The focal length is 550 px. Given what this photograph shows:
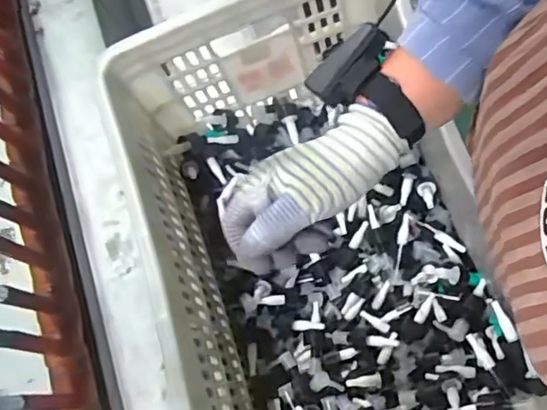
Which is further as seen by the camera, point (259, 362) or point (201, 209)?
point (201, 209)

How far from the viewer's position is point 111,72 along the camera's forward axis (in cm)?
63.4

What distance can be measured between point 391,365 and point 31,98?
0.549m

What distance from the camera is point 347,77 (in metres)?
0.426

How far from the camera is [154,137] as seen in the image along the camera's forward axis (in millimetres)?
747

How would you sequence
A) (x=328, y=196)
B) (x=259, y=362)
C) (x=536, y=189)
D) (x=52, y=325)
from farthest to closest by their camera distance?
(x=259, y=362), (x=52, y=325), (x=328, y=196), (x=536, y=189)

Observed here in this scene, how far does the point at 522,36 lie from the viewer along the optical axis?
30.4 centimetres

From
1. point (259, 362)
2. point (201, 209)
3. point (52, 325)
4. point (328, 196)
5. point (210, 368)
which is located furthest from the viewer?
point (201, 209)

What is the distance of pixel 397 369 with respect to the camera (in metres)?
0.654

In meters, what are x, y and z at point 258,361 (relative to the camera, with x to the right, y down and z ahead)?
(-0.018, 0.194, 0.680)

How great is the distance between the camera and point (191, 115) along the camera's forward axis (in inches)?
29.35

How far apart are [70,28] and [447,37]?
55.6cm

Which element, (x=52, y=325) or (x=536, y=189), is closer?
(x=536, y=189)

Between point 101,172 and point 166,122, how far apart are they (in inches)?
4.26

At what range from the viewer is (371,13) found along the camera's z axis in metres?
0.676

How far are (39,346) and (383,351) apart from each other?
1.235 ft

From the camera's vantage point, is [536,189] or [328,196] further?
[328,196]

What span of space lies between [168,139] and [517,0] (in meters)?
0.503

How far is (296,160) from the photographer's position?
41.6 cm

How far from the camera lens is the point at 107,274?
0.635 m

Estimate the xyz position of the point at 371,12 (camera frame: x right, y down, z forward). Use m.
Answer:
(0.123, -0.240, 0.673)

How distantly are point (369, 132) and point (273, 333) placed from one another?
393mm

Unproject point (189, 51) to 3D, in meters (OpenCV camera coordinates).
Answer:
(-0.096, -0.178, 0.646)
